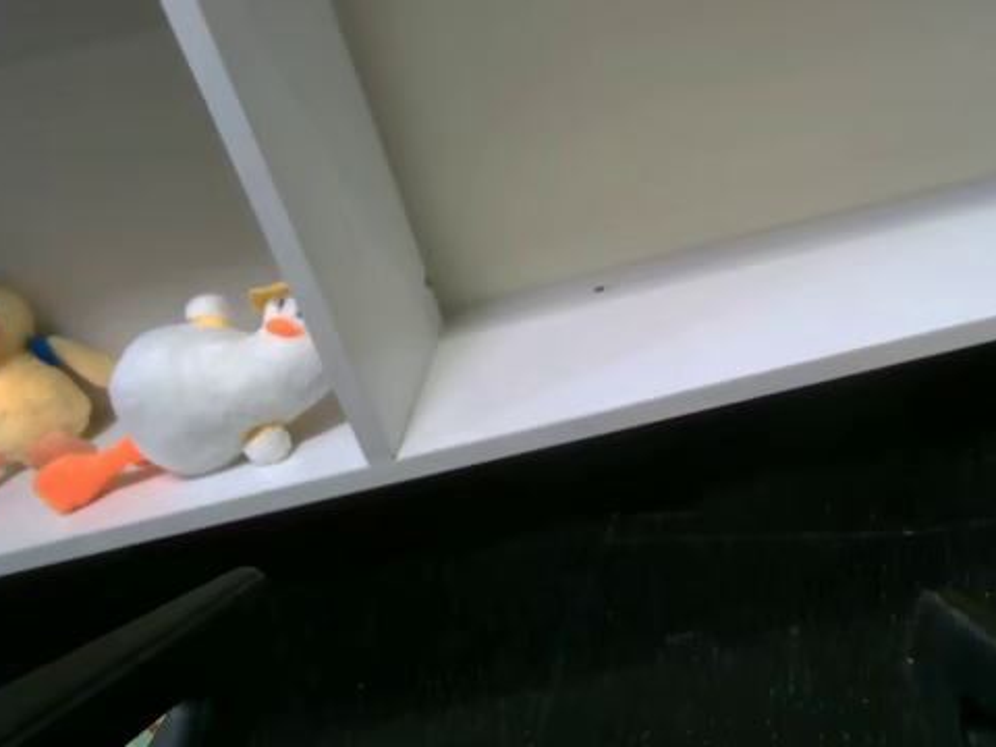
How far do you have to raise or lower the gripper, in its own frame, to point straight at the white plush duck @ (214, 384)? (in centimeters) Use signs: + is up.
-8.1
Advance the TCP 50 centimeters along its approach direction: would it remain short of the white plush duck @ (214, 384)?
No
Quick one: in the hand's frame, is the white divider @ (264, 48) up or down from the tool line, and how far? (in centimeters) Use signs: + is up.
6.2
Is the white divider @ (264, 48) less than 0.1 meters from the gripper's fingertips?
No
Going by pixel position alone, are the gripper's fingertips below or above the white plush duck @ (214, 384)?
Below
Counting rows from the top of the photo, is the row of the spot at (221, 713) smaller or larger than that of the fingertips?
Larger
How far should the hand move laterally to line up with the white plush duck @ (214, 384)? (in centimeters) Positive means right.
-18.8
